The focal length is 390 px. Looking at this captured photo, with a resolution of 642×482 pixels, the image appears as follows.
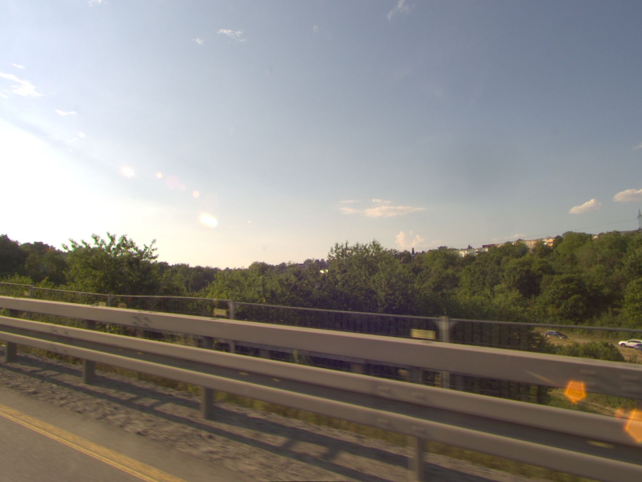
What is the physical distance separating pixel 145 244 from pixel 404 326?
1764cm

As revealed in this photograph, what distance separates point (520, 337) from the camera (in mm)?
31410

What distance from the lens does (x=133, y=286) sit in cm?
1876

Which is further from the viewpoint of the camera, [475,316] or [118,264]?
[475,316]

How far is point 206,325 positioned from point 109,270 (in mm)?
5653

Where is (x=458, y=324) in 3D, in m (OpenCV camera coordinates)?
(10.31, 6.08, 30.01)

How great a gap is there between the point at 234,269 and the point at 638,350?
268 ft

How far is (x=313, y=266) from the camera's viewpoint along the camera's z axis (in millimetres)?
26024

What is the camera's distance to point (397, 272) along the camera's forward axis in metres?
30.9

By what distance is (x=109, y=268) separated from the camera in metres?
19.4

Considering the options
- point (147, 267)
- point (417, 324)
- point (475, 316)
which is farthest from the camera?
point (475, 316)

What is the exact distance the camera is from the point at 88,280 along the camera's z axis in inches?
718

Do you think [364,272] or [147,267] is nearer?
[147,267]

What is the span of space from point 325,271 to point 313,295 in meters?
7.67

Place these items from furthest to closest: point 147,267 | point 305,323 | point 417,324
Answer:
point 417,324 → point 305,323 → point 147,267

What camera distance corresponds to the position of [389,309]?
27394mm

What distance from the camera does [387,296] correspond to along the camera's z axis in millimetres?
27932

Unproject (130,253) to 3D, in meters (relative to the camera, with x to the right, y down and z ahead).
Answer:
(-9.60, 0.60, 19.45)

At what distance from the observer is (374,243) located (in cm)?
3407

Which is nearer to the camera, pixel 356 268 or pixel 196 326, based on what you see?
pixel 196 326

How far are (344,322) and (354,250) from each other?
925cm

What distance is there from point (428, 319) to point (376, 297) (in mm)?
5584

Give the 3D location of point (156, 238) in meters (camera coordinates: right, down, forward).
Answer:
(-9.48, -0.12, 22.29)
